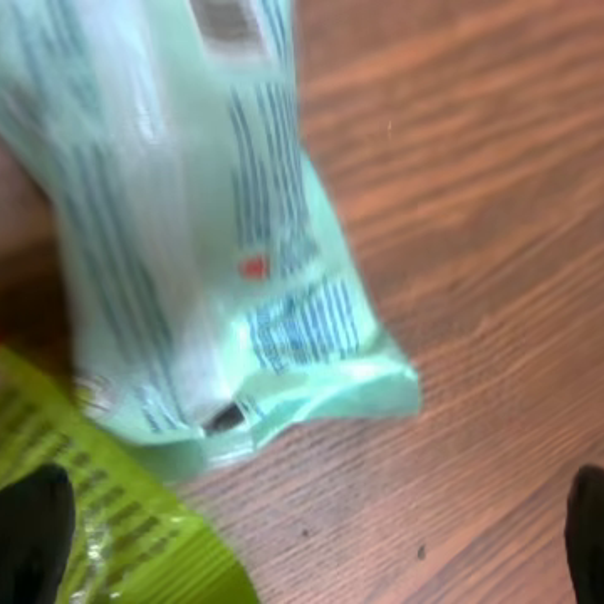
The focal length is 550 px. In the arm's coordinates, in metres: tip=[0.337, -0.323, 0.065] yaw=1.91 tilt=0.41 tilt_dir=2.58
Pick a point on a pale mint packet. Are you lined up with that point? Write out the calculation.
Pale mint packet: pixel (133, 91)
Where the gripper would land: (264, 425)
Offset right in the image: about -0.025 m
Offset up in the image: about 0.069 m
Image right, in the arm's axes = (cos(yaw), sin(yaw)) = (cos(1.91), sin(1.91)) = (-0.333, 0.943)
Image up, in the arm's axes = (-sin(yaw), cos(yaw)) = (-0.943, -0.333)
Move = offset right * image right + offset up * image up = -0.025 * (-0.333, 0.943) + 0.069 * (-0.943, -0.333) = (-0.057, -0.047) m
New position = tip + move = (0.337, -0.323) + (-0.057, -0.047) = (0.280, -0.370) m
Length of the move = sqrt((-0.057)^2 + (-0.047)^2) = 0.074 m
Lined up (within 0.02 m)? 0.074 >= 0.02, so no
